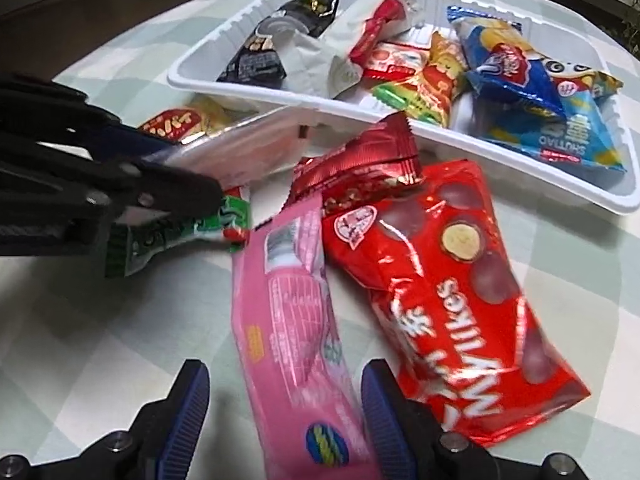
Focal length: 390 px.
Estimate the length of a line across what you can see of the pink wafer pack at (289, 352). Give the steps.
Actual span ≈ 3.3 cm
Opposite edges: (242, 363), (339, 342)
Span in pixels = √((339 - 242)² + (363 - 342)²) = 99 px
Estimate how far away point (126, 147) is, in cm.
15.2
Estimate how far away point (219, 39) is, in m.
0.229
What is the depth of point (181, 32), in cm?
29.3
